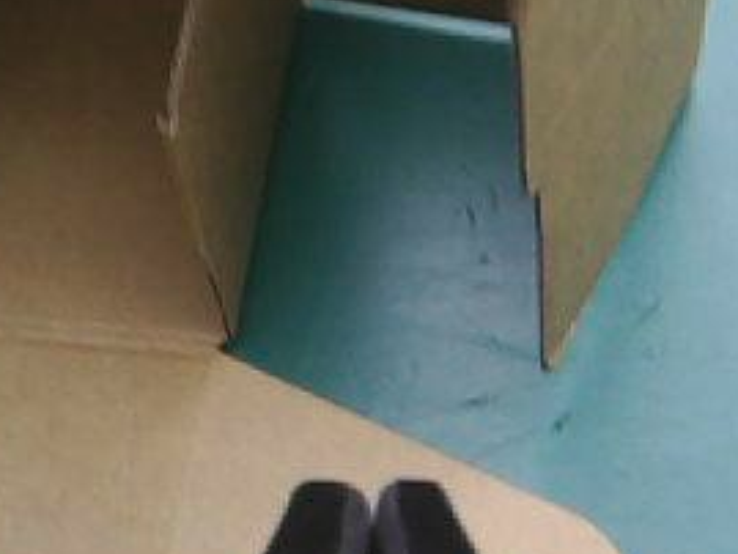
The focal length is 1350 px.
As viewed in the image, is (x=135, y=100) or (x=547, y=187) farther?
(x=135, y=100)

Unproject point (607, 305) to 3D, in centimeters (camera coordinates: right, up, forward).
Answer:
(5.4, -0.7, 31.1)

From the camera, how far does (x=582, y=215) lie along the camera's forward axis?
277 millimetres

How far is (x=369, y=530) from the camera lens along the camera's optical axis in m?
0.11

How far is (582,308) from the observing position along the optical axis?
31.1 centimetres

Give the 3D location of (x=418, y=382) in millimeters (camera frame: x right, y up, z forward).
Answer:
(11, -24, 309)

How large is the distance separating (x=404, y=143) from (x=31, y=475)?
0.389ft

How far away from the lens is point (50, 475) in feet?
1.02

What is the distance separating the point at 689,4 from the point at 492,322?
84 mm

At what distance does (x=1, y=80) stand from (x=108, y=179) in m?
0.04

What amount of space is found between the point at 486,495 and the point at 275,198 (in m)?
0.09

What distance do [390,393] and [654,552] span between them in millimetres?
66

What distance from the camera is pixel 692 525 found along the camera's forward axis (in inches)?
11.35

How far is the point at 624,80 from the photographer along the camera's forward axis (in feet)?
0.88

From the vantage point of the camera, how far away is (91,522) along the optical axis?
304 millimetres

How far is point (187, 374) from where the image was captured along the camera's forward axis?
316mm

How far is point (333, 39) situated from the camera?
35.1 centimetres

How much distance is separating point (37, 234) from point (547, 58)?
0.16 m

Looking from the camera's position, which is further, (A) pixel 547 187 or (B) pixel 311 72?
(B) pixel 311 72

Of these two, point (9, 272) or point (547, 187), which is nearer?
point (547, 187)

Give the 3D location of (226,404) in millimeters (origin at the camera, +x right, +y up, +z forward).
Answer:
(-33, -29, 312)
